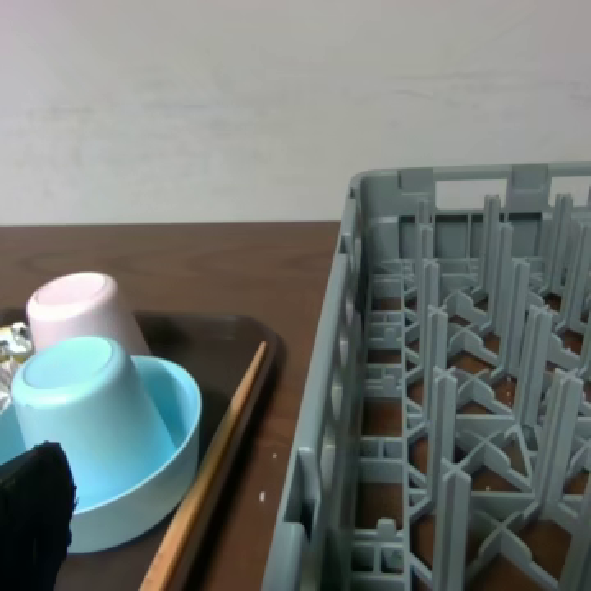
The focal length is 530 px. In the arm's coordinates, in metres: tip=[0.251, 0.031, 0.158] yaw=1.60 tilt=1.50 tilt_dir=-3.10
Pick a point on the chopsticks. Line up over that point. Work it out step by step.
Chopsticks: pixel (222, 444)
Where the gripper would land: below the picture
Gap right in the picture: about -0.074 m
Gap up in the picture: about 0.158 m
Picture right, in the arm's axes = (cos(yaw), sin(yaw)) = (cos(1.60), sin(1.60)) = (-0.029, 1.000)
Picture up, in the arm's axes = (-sin(yaw), cos(yaw)) = (-1.000, -0.029)
Move = gap right * picture right + gap up * picture up = -0.074 * (-0.029, 1.000) + 0.158 * (-1.000, -0.029) = (-0.156, -0.079) m
Target = tip + move = (0.251, 0.031) + (-0.156, -0.079) = (0.095, -0.048) m
Distance to move = sqrt((-0.156)^2 + (-0.079)^2) = 0.175 m
Lined up before moving (within 0.02 m)? 0.175 >= 0.02, so no
